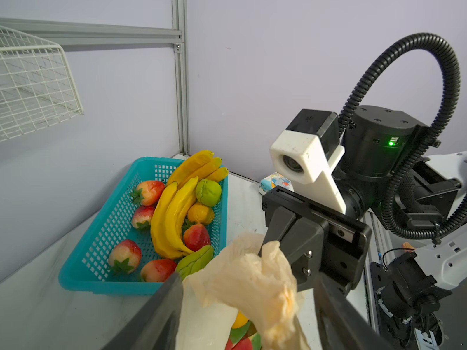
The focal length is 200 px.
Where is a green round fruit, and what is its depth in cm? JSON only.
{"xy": [209, 193], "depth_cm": 50.1}
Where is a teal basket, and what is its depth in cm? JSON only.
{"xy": [102, 236], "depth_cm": 39.7}
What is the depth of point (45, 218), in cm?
43.6
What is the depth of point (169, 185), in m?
0.527
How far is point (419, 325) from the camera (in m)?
0.400
